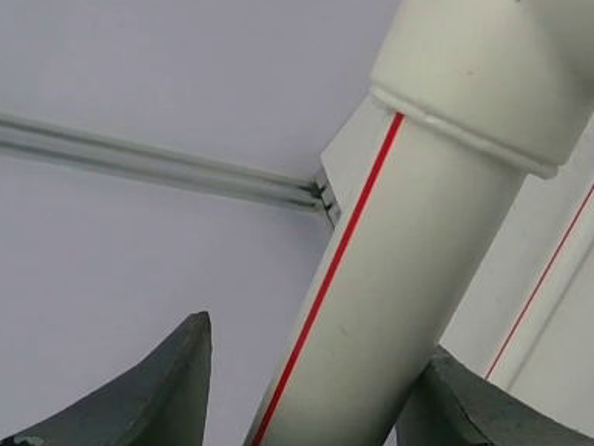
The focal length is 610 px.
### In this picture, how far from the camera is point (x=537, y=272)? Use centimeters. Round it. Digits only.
49

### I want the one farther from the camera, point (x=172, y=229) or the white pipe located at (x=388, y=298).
point (x=172, y=229)

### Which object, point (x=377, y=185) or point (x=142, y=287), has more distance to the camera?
point (x=142, y=287)

